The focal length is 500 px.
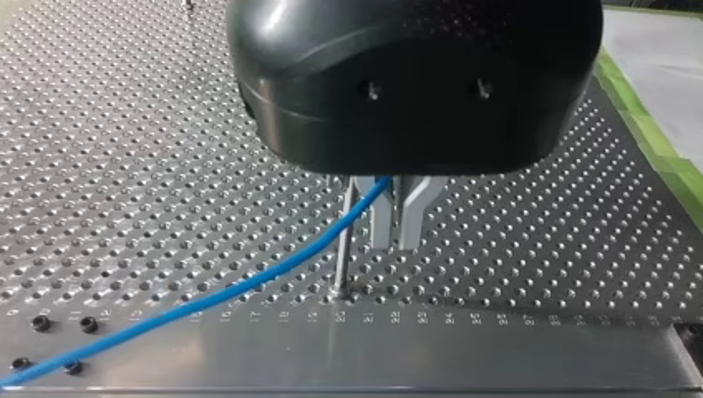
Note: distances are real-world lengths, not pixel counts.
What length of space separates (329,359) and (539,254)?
202mm

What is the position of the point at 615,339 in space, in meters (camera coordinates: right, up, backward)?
(0.189, -0.091, -0.369)

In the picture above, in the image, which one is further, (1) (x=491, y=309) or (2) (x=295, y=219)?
(2) (x=295, y=219)

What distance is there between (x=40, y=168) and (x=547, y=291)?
1.442 feet

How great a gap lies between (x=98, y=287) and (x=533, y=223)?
1.164 ft

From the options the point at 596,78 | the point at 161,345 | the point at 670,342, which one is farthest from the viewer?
the point at 596,78

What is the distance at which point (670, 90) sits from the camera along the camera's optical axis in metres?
0.668

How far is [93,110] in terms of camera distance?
20.05 inches

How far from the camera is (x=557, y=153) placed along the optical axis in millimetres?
532

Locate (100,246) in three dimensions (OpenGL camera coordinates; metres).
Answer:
(-0.196, -0.024, -0.387)

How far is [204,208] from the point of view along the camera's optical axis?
1.394 feet

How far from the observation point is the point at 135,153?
1.533ft

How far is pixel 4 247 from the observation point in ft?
1.238

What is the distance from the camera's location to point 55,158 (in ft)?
1.483

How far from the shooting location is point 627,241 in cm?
44.5

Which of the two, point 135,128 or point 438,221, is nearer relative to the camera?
point 438,221

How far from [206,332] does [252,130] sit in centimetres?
23.6

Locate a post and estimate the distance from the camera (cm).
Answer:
(344, 256), 34.7 cm
